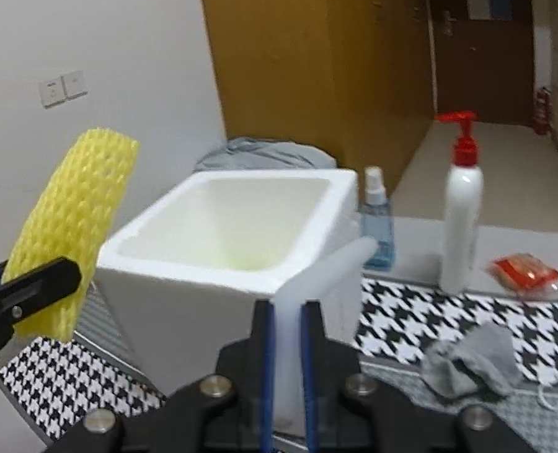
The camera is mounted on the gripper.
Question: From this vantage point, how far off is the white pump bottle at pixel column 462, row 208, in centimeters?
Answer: 34.0 centimeters

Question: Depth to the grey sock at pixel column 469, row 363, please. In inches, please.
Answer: 10.6 inches

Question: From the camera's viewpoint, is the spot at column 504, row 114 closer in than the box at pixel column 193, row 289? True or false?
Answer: false

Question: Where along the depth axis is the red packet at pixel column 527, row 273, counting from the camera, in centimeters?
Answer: 35.9 centimeters

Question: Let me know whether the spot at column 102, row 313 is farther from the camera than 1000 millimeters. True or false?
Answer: false

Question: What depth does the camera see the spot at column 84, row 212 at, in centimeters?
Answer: 16.8 centimeters

